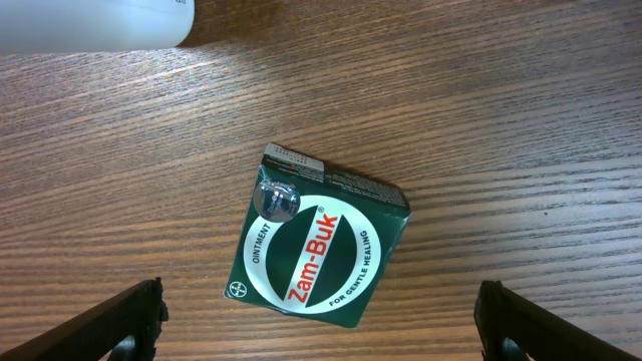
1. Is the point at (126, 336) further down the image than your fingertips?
yes
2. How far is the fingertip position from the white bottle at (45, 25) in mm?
87 mm
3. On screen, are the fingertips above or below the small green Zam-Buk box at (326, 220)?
below
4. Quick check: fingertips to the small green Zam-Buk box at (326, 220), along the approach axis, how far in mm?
33 mm
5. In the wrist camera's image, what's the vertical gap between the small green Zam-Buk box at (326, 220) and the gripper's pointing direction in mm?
up by 5 mm
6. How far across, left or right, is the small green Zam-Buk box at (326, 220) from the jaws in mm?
right by 3 mm
